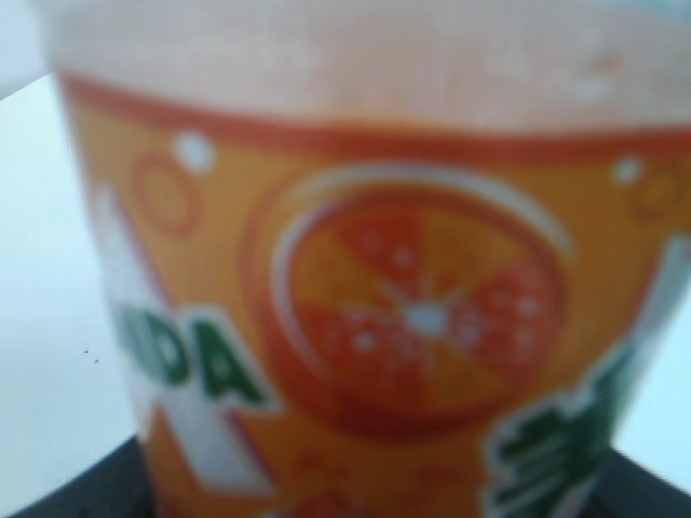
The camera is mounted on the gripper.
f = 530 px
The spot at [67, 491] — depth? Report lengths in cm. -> 7.2 centimetres
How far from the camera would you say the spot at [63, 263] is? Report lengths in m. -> 0.302 metres
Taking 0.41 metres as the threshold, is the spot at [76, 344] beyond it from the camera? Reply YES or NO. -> NO
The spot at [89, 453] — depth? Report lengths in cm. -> 21.2 centimetres
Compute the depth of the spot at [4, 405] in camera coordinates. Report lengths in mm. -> 229 millimetres
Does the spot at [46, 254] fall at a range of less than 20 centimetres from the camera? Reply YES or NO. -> NO
